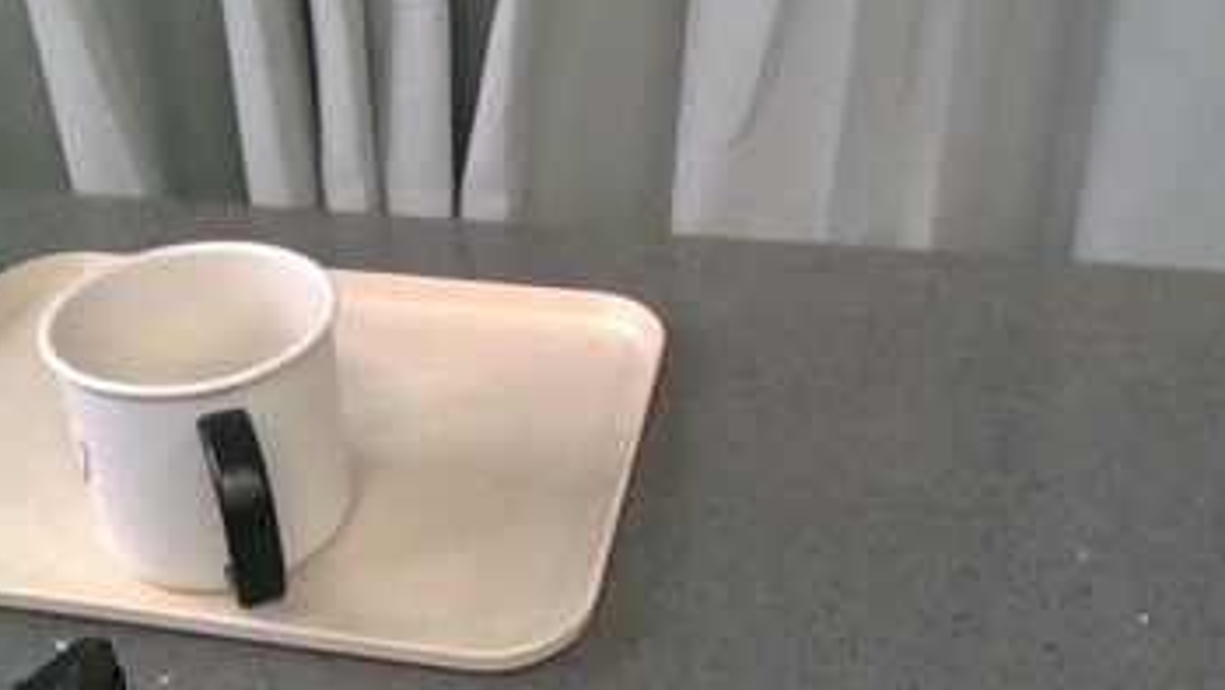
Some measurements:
Tell me if the mug is wider than 10cm. Reply YES or NO. NO
What depth would a depth sensor at the camera report for the mug (cm)? No need to be exact. roughly 41cm
Length of the mug (longest side) (cm)? No need to be exact. roughly 12cm
